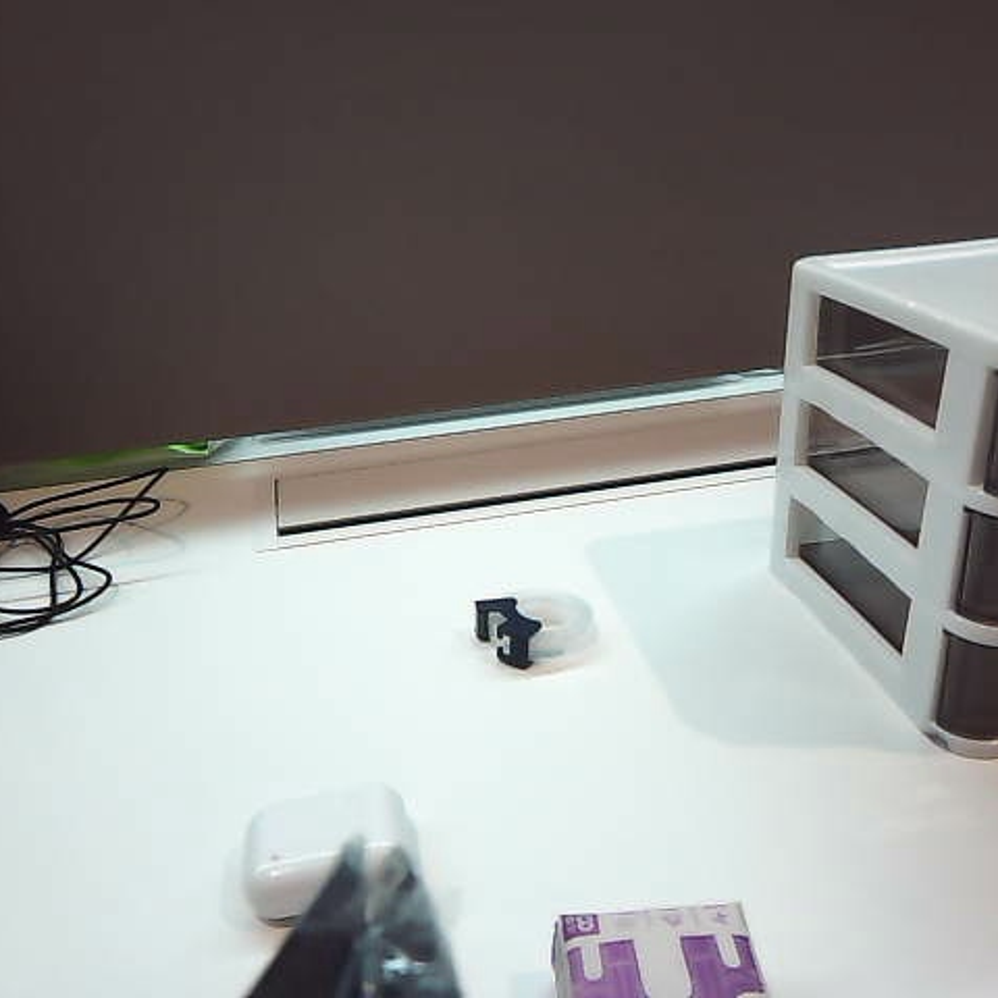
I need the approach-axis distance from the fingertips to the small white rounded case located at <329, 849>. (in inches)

5.9 in.

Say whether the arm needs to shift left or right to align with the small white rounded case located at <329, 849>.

Left.

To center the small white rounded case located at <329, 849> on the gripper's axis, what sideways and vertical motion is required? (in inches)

1.5 in to the left; 6.7 in down.

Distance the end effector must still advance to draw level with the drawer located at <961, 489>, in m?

0.229 m.

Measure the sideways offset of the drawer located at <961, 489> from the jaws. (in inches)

7.1 in to the right.

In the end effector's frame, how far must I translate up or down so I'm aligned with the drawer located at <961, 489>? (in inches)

3.1 in down.

